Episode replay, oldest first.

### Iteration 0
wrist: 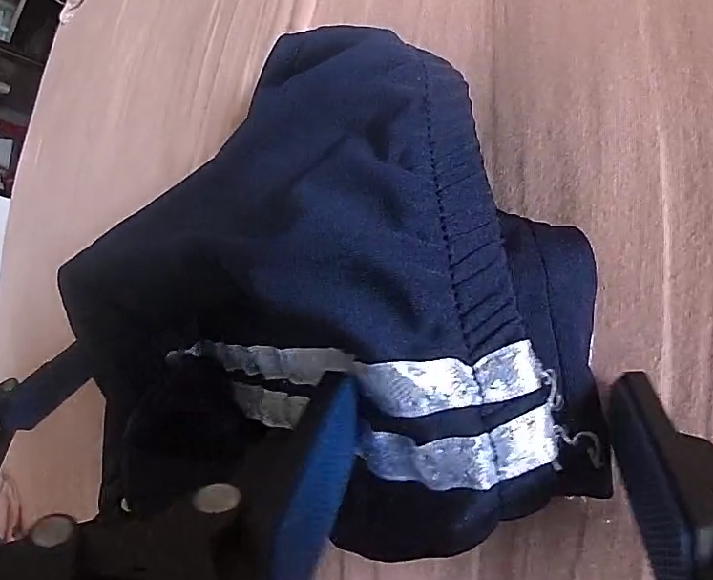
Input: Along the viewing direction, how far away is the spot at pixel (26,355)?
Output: around 53.5 centimeters
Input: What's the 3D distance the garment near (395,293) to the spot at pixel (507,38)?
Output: around 9.3 centimeters
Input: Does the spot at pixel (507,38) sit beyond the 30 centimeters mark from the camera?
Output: no
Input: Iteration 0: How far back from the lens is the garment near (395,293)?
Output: around 11.1 centimeters
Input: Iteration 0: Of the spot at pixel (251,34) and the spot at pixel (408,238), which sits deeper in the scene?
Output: the spot at pixel (251,34)

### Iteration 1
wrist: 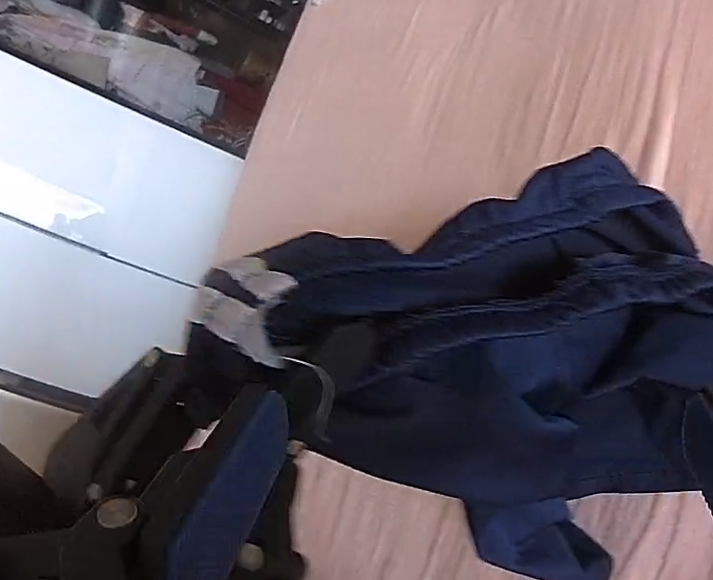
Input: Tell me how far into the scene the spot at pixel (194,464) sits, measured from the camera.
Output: around 9.2 centimeters

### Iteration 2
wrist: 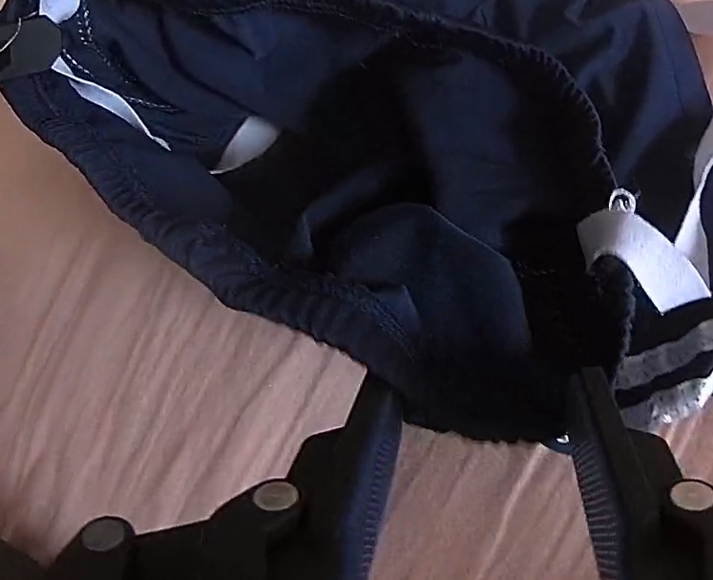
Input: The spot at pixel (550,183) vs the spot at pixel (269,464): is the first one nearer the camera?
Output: yes

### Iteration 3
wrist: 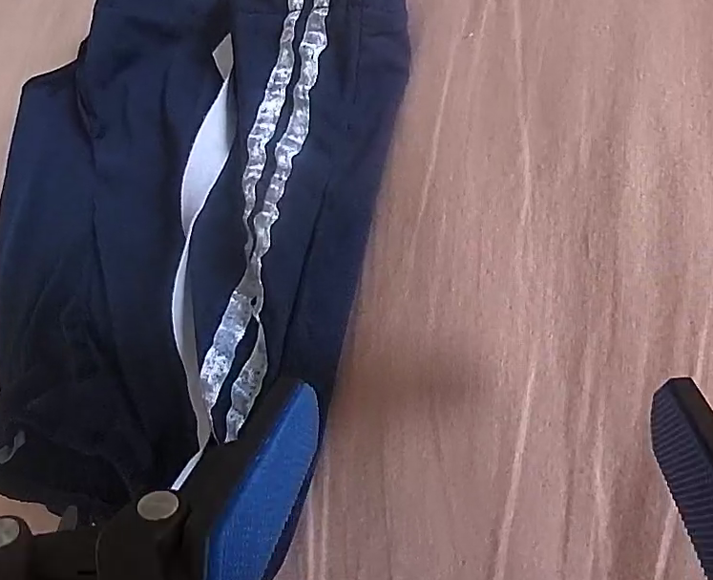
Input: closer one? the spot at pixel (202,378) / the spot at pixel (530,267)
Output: the spot at pixel (530,267)
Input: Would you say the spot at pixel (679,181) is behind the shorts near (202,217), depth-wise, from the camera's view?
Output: no
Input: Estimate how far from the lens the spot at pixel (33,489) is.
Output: around 31.4 centimeters
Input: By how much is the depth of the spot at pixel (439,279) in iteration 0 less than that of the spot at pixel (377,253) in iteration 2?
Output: 5.9 centimeters
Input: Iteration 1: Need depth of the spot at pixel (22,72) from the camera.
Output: around 126.4 centimeters
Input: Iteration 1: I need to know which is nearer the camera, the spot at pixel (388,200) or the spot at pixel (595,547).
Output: the spot at pixel (595,547)
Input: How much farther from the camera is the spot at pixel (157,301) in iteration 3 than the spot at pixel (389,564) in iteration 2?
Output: 7.1 centimeters
